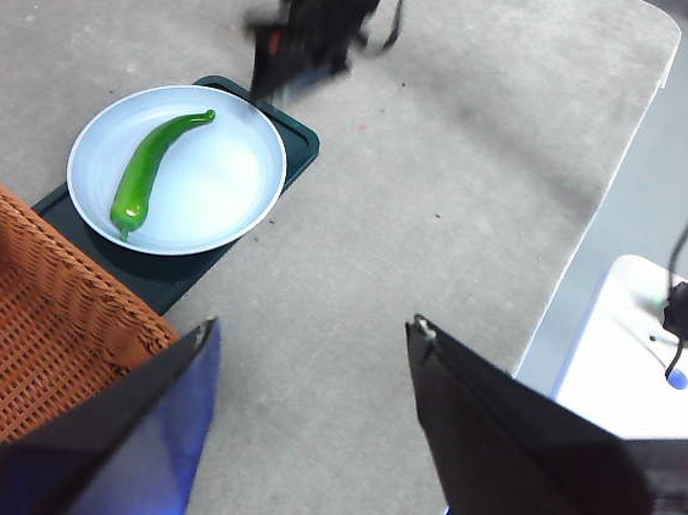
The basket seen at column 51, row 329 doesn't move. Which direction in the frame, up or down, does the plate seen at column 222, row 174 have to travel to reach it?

down

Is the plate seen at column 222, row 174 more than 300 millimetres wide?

no

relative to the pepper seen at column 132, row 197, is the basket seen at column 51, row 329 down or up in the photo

down

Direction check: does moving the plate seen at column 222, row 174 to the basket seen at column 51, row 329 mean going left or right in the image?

left

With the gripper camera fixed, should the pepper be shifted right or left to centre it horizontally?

right

